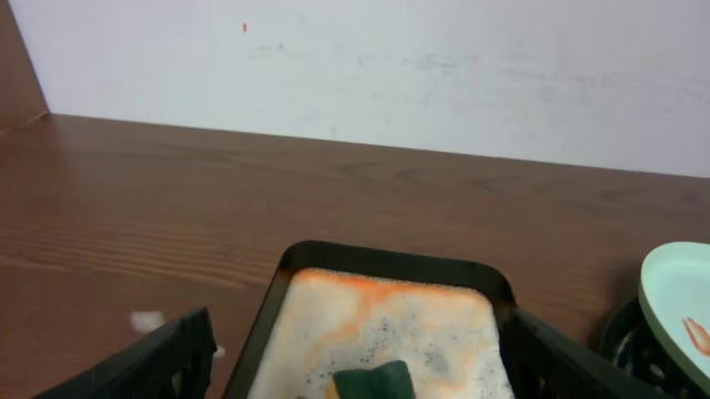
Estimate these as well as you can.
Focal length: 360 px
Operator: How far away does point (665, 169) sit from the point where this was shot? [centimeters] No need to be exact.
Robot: 61 centimeters
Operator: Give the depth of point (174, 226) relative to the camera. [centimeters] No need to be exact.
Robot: 38 centimeters
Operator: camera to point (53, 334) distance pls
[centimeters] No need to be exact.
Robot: 26 centimeters
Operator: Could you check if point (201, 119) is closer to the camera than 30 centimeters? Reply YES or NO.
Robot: NO
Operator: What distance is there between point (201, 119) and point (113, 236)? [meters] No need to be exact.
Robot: 0.30 meters
